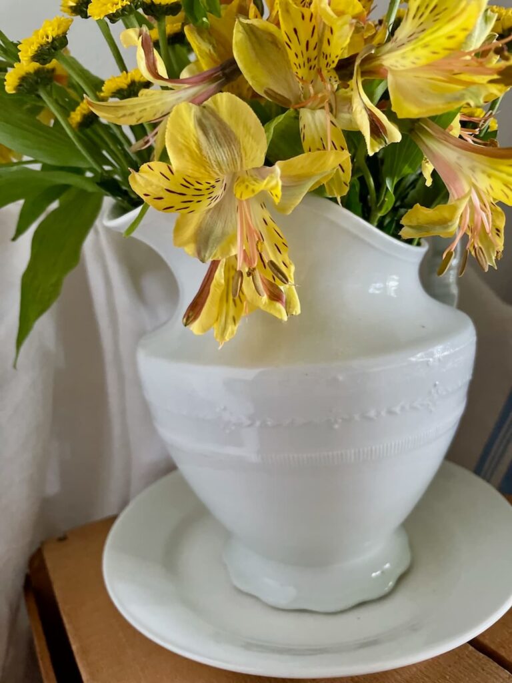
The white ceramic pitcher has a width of 17.8 cm.
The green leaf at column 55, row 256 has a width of 2.4 cm.
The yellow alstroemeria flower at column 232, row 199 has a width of 7.6 cm.
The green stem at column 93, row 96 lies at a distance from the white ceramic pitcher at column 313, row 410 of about 16.3 cm.
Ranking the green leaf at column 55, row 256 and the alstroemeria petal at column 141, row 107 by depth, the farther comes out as the green leaf.
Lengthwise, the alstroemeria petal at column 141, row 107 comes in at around 4.0 cm.
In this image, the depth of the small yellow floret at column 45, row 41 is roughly 36.7 cm.
